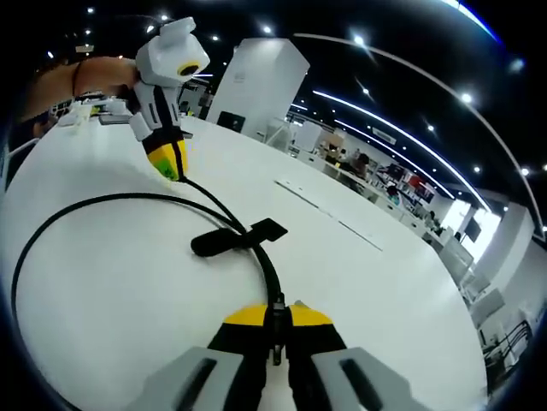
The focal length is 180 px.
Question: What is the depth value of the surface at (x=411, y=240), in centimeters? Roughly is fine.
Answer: 57 cm

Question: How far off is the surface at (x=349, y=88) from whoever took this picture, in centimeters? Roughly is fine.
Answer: 322 cm

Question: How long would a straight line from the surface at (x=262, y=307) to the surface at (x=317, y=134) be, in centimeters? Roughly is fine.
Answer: 241 cm

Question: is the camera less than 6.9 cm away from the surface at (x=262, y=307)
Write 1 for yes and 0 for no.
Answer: 0

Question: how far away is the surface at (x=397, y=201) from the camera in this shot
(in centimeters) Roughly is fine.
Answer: 216 cm

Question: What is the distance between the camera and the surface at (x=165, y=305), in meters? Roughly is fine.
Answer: 0.09 m

